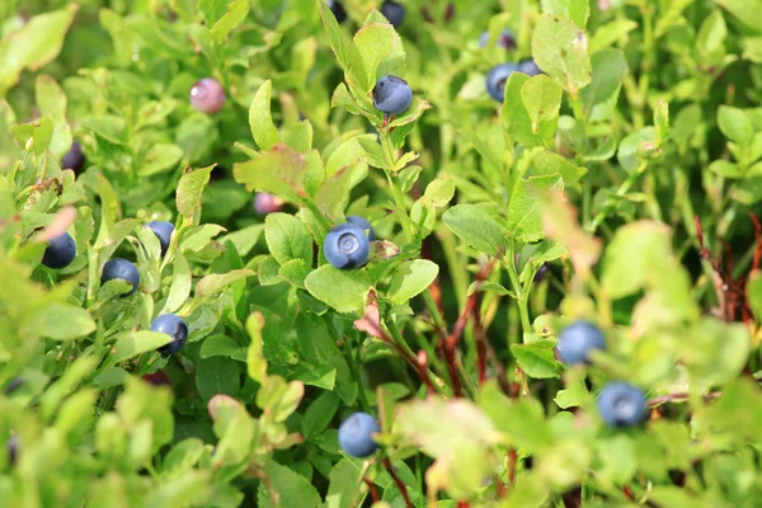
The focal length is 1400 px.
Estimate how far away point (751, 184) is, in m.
0.309
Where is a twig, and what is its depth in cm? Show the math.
Pixel: (680, 398)
Edge pixels: (648, 401), (721, 394)
Size in the image = √((721 - 648)² + (401 - 394)²) = 73 px
Physical size ≈ 1.2 cm
Depth = focal length × physical size / size in the image = 1400 × 1.2 / 73 = 23.0 cm
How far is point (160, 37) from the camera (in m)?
0.316
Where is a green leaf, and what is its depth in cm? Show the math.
Pixel: (561, 52)
Edge pixels: (544, 14), (581, 88)
Size in the image = √((581 - 544)² + (88 - 14)²) = 83 px
Physical size ≈ 1.6 cm
Depth = focal length × physical size / size in the image = 1400 × 1.6 / 83 = 27.0 cm
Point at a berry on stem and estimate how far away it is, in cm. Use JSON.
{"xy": [347, 247], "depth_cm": 23.8}
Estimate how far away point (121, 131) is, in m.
0.305
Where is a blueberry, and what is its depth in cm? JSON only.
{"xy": [621, 404], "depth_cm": 19.3}
